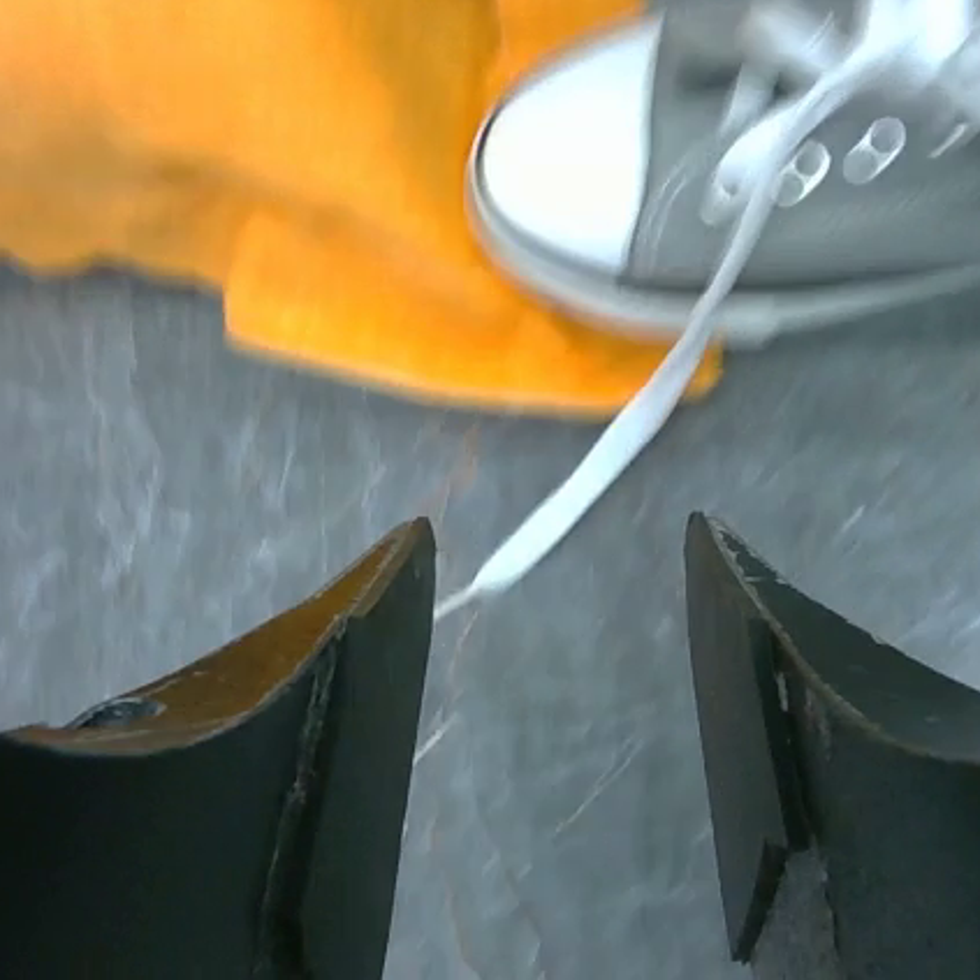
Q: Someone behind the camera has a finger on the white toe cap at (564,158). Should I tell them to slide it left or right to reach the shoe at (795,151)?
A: Right.
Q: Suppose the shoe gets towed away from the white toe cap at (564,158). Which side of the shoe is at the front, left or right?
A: Right.
